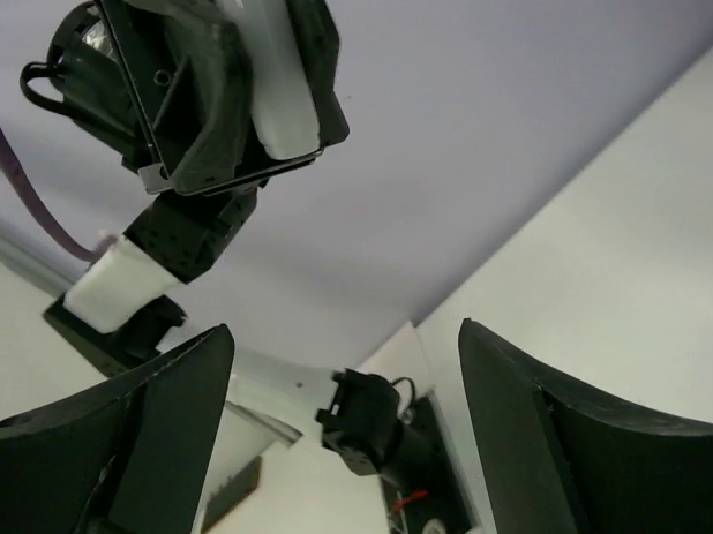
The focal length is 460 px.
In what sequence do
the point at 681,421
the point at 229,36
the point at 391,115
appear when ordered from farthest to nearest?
the point at 391,115
the point at 229,36
the point at 681,421

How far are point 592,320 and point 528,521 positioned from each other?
1.415ft

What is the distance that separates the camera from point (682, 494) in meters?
0.050

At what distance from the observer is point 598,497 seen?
62mm

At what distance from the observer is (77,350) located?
404 millimetres

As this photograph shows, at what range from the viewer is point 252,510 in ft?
2.530

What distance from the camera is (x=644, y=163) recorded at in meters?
0.562

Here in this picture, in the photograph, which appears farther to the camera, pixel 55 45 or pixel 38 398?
pixel 38 398

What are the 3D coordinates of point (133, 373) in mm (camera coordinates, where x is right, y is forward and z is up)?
(-50, 101, -24)

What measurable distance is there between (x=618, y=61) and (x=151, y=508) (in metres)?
0.759

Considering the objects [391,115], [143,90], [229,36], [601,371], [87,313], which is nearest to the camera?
[229,36]

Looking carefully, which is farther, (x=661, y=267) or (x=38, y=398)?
(x=38, y=398)

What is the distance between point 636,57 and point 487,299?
39.8 centimetres

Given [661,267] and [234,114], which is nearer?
[234,114]

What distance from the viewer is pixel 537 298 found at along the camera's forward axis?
557mm

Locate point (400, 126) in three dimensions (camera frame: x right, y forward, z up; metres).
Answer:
(0.064, 0.657, 0.202)

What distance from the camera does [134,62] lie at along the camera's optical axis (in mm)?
179

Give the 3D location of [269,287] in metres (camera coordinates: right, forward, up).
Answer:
(-0.141, 0.743, -0.034)

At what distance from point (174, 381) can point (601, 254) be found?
52.8 centimetres

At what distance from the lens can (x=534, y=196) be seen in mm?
701

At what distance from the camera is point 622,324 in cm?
43.4

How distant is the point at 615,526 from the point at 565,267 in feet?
1.763

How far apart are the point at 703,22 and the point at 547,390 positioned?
0.776 m
